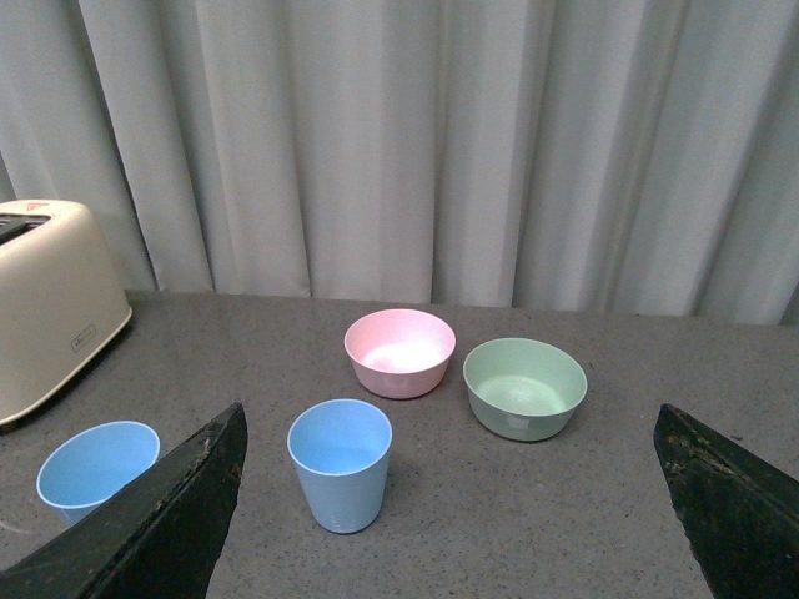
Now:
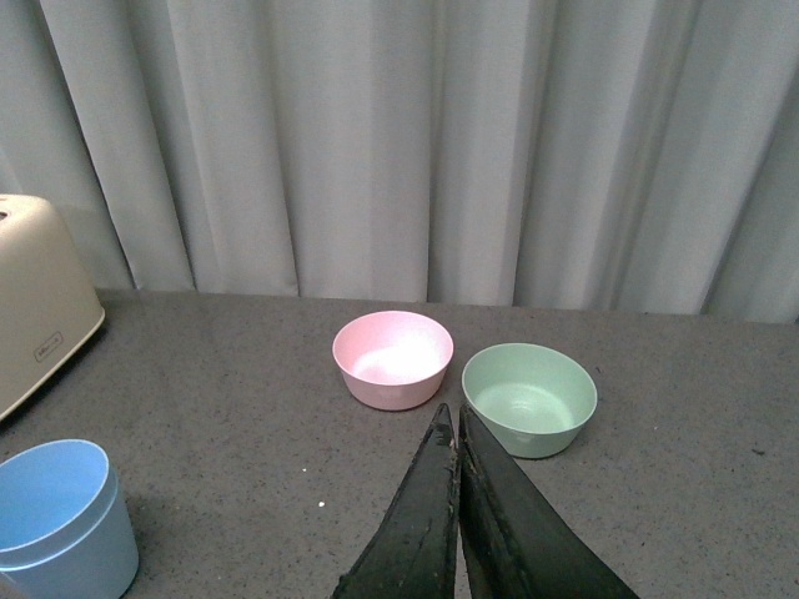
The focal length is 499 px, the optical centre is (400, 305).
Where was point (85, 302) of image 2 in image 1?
[115, 300]
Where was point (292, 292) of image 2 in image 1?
[305, 294]
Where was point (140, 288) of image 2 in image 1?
[162, 289]
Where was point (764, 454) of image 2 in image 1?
[742, 440]
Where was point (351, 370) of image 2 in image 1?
[361, 360]
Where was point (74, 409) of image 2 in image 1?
[106, 396]
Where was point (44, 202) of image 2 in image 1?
[82, 207]
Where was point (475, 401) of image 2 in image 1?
[475, 389]
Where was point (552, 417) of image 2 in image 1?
[545, 404]
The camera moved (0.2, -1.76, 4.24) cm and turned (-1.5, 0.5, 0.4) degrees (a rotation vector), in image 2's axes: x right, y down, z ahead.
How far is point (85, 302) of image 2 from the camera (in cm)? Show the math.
Same point in image 1: (115, 300)
Lens distortion: small
Corrected for the turn = (115, 300) rotated by (1.5, -0.5, -0.4) degrees = (109, 289)
Disparity in x = 109 - 85 = 24 px
Pixels from centre = 109 - 400 = -291 px
Depth = (focal length · move right - pixels from centre · move ahead) / disparity = (499 · 0.2 - (-291) · 4.24) / 24 = (99.8 - (-1233.84)) / 24 = 1333.64 / 24 = 55.6 cm
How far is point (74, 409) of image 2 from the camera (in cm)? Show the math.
Same point in image 1: (106, 396)
Lens distortion: small
Corrected for the turn = (106, 396) rotated by (1.5, -0.5, -0.4) degrees = (102, 385)
Disparity in x = 102 - 74 = 28 px
Pixels from centre = 102 - 400 = -298 px
Depth = (focal length · move right - pixels from centre · move ahead) / disparity = (499 · 0.2 - (-298) · 4.24) / 28 = (99.8 - (-1263.52)) / 28 = 1363.32 / 28 = 48.7 cm
